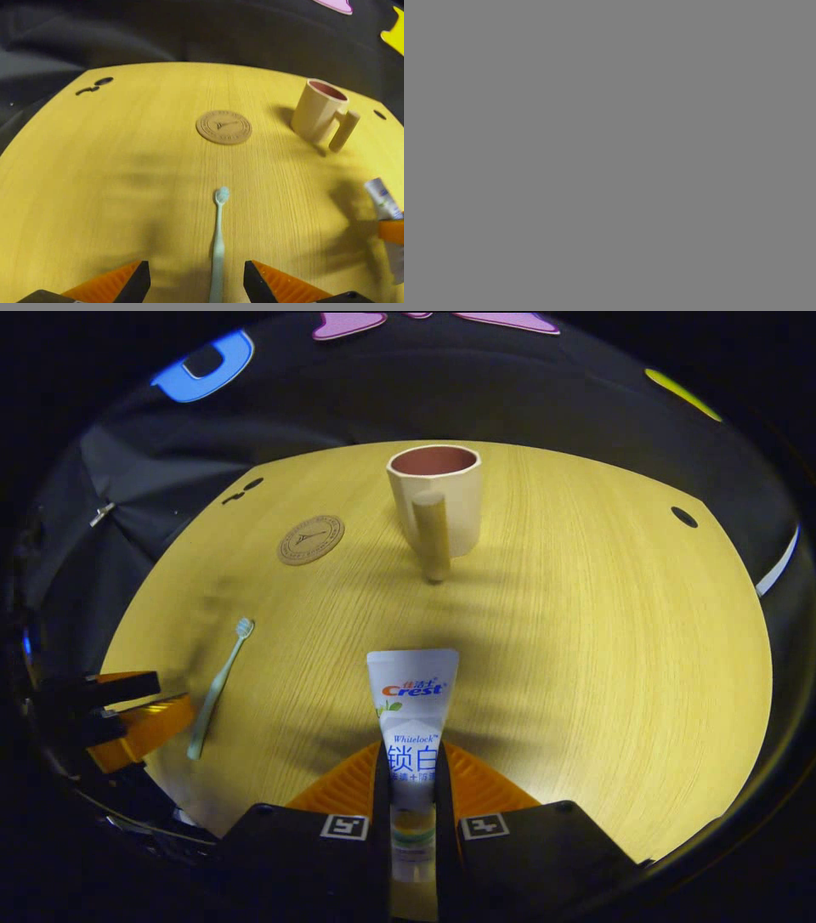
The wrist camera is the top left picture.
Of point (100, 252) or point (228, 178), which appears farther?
point (228, 178)

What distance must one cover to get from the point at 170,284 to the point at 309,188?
0.714 ft

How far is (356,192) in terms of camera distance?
235 millimetres

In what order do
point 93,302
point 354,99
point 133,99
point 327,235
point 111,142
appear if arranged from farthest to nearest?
point 354,99, point 133,99, point 111,142, point 327,235, point 93,302

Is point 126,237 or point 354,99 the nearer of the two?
point 126,237

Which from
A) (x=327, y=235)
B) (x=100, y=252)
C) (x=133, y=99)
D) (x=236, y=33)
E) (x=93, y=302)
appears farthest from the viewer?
(x=236, y=33)

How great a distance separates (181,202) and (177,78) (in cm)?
35.6

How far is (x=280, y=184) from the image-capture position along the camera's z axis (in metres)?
0.237

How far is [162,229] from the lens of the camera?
18.4 centimetres

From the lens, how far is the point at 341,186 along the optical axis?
24.3 centimetres

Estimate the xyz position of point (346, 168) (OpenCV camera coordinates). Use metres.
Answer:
(0.252, 0.022, 0.275)

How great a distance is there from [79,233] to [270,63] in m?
0.623

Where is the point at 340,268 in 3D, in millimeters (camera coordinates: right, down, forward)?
(166, 145, 148)

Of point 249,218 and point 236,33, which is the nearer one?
point 249,218

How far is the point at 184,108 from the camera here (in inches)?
13.75

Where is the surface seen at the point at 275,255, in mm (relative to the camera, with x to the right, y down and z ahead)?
(78, 119, 166)

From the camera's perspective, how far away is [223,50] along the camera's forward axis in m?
0.490

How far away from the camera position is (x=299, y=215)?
0.202 metres

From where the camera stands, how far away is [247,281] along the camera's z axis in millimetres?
113

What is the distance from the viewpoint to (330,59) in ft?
1.400

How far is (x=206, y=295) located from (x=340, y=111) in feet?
1.071

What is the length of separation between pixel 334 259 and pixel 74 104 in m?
0.553

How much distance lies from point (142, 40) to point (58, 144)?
1.291 ft
